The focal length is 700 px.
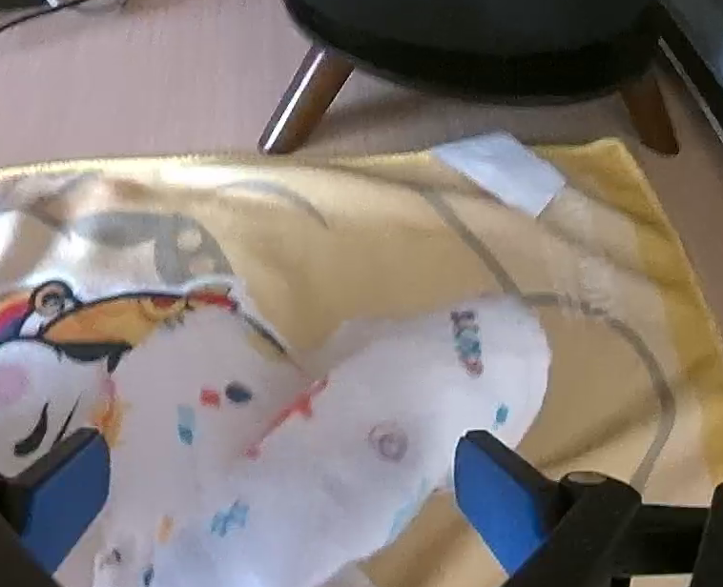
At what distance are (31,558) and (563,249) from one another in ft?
0.90

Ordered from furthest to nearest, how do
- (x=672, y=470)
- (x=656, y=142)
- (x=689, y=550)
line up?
1. (x=656, y=142)
2. (x=672, y=470)
3. (x=689, y=550)

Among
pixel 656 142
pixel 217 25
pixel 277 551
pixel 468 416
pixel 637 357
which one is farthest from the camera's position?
pixel 217 25

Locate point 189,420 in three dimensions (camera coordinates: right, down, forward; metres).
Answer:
(-0.046, 0.035, 0.188)

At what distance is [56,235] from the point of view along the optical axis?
300mm

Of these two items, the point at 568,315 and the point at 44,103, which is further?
the point at 44,103

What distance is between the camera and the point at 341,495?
0.499 ft

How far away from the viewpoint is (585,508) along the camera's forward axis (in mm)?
87

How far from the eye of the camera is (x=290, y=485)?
0.15 meters

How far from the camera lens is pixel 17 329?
27.1 centimetres

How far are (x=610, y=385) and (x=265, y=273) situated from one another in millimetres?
149

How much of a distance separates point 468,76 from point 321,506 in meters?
0.20

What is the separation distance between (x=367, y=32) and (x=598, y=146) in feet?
0.44

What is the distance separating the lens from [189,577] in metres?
0.14

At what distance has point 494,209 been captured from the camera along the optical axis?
0.32 meters

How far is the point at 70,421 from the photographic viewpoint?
0.25m

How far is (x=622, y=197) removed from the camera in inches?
12.85

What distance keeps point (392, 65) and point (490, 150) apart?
0.07 meters

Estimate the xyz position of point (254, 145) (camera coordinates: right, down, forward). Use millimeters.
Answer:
(-52, -73, 343)

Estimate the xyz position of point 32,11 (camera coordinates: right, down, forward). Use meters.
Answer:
(-0.218, -0.191, 0.415)

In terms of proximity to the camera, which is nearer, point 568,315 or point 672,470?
point 672,470

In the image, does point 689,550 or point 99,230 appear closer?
point 689,550

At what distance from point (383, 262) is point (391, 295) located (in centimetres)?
1.7
